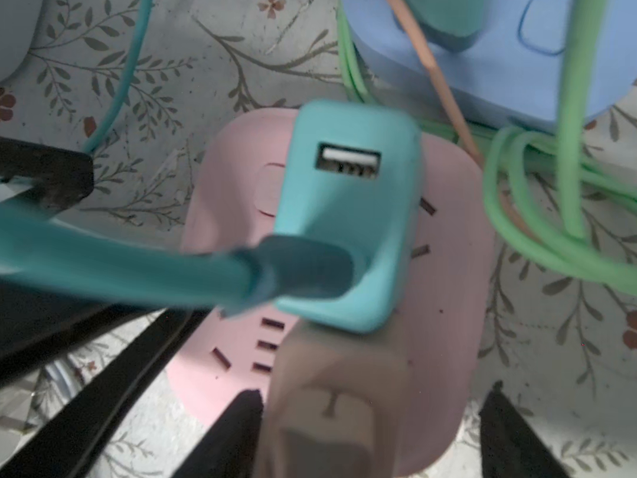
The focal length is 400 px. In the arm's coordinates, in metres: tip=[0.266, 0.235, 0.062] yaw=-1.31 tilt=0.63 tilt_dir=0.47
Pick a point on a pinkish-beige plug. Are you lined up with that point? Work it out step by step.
Pinkish-beige plug: at (327, 429)
Spot straight below the gripper: (367, 412)
Error right in the image ≈ -0.002 m
Error up in the image ≈ 0.010 m (measured parallel to the ground, though from here the point appears below the landing spot)
Image right, in the arm's axes = (cos(yaw), sin(yaw)) = (cos(-1.31), sin(-1.31)) = (0.258, -0.966)
Image up, in the arm's axes = (-sin(yaw), cos(yaw)) = (0.966, 0.258)
Move = error right · image right + error up · image up = -0.002 · (0.258, -0.966) + 0.010 · (0.966, 0.258) = (0.009, 0.005) m
Goal = tip + move = (0.266, 0.235) + (0.009, 0.005) = (0.275, 0.240) m
Length of the move = √(0.009² + 0.005²) = 0.010 m
Lined up (within 0.02 m)? 0.010 < 0.02, so yes
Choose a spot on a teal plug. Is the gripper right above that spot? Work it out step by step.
Teal plug: at (346, 208)
Spot straight below the gripper: (367, 412)
Error right in the image ≈ 0.000 m
Error up in the image ≈ 0.043 m
Image right, in the arm's axes = (cos(yaw), sin(yaw)) = (cos(-1.31), sin(-1.31)) = (0.258, -0.966)
Image up, in the arm's axes = (-sin(yaw), cos(yaw)) = (0.966, 0.258)
Move = error right · image right + error up · image up = 0.000 · (0.258, -0.966) + 0.043 · (0.966, 0.258) = (0.042, 0.011) m
Goal = tip + move = (0.266, 0.235) + (0.042, 0.011) = (0.308, 0.246) m
Length of the move = √(0.042² + 0.011²) = 0.043 m
Lined up (within 0.02 m)? 0.043 ≥ 0.02, so no
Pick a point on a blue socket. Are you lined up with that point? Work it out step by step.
Blue socket: at (622, 42)
Spot straight below the gripper: (367, 412)
Error right in the image ≈ 0.073 m
Error up in the image ≈ 0.092 m
Image right, in the arm's axes = (cos(yaw), sin(yaw)) = (cos(-1.31), sin(-1.31)) = (0.258, -0.966)
Image up, in the arm's axes = (-sin(yaw), cos(yaw)) = (0.966, 0.258)
Move = error right · image right + error up · image up = 0.073 · (0.258, -0.966) + 0.092 · (0.966, 0.258) = (0.108, -0.047) m
Goal = tip + move = (0.266, 0.235) + (0.108, -0.047) = (0.374, 0.188) m
Length of the move = √(0.108² + (-0.047)²) = 0.118 m
Lined up (within 0.02 m)? 0.118 ≥ 0.02, so no
